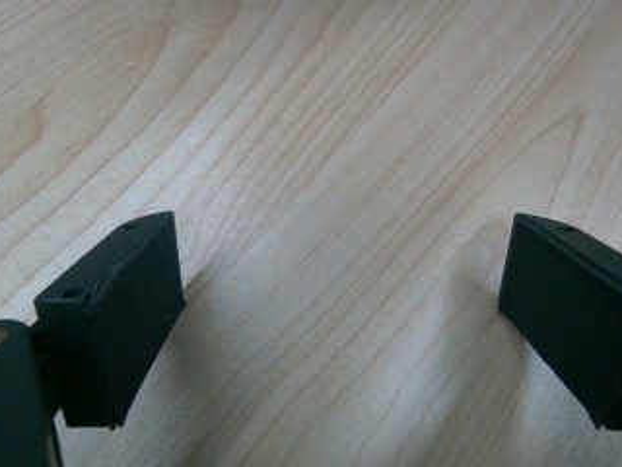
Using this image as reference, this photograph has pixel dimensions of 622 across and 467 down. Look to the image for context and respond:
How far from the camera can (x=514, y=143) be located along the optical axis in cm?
12.4

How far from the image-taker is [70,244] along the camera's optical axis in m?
0.110

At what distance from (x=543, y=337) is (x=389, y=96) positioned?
0.279 feet

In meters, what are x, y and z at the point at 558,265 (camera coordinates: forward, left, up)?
(0.071, -0.042, -0.005)

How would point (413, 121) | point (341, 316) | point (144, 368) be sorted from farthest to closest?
point (413, 121)
point (341, 316)
point (144, 368)

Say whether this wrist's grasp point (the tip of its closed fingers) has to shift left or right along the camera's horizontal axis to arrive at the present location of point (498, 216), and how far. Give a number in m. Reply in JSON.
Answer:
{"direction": "right", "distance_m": 0.042}

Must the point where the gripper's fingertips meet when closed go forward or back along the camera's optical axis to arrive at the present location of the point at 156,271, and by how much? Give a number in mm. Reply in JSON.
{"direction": "back", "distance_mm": 30}

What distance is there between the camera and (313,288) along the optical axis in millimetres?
104

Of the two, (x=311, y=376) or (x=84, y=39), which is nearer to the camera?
(x=311, y=376)

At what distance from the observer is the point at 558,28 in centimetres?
14.7

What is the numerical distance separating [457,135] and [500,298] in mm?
51

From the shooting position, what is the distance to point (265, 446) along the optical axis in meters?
0.089

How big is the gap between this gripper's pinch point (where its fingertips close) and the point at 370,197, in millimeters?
19

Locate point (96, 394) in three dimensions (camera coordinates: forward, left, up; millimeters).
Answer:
(66, 34, -25)

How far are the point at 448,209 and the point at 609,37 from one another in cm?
9.4

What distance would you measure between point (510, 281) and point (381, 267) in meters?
0.030

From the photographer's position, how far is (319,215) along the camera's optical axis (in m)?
0.113

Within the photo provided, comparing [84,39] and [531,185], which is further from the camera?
[84,39]

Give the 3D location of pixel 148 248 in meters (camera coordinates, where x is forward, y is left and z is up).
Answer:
(0.080, 0.031, -0.003)

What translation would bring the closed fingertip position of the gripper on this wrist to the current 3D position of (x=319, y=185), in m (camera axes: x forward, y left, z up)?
(0.004, 0.006, 0.021)

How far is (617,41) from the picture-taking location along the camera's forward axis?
14.4 cm

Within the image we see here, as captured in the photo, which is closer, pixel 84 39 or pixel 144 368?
pixel 144 368

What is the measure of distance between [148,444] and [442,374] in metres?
0.066

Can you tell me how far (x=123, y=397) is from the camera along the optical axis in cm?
7.1

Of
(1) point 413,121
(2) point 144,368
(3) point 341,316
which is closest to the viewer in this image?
(2) point 144,368

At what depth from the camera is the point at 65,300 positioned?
2.40 inches

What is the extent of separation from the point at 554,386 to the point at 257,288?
0.072 meters
